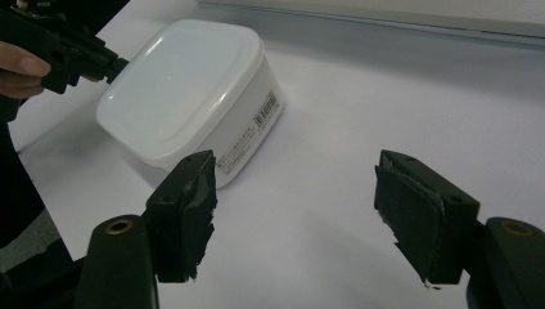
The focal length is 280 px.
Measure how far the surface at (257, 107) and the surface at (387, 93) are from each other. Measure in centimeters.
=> 10
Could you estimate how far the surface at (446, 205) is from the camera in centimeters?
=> 7
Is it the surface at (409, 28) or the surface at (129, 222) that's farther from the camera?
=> surface at (409, 28)
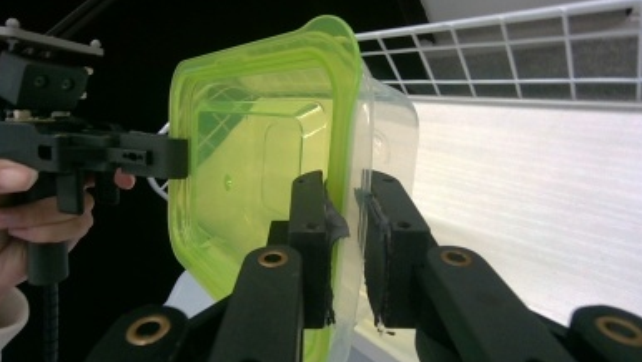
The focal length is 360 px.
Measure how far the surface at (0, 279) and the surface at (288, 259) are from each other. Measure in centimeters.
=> 28
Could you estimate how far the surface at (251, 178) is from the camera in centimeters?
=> 19
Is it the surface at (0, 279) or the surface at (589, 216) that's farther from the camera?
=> surface at (0, 279)
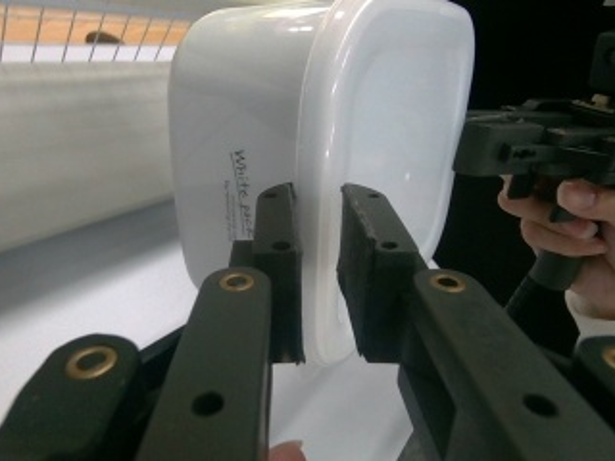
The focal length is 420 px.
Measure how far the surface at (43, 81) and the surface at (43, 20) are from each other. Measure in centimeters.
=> 6
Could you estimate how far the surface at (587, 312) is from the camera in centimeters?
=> 29
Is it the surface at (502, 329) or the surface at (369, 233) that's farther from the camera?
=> surface at (369, 233)
